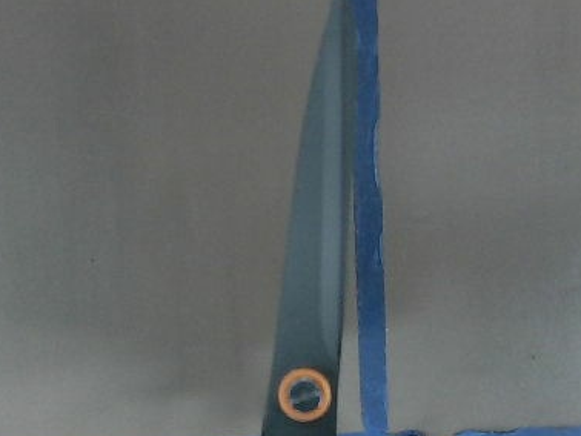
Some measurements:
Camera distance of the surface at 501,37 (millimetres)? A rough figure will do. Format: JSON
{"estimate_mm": 257}
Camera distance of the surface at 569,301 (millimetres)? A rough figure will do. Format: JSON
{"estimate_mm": 263}
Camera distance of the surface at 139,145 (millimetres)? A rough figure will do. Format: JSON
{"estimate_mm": 255}
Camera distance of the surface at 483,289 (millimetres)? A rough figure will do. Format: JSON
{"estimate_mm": 261}
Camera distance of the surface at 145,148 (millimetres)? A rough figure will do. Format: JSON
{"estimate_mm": 255}
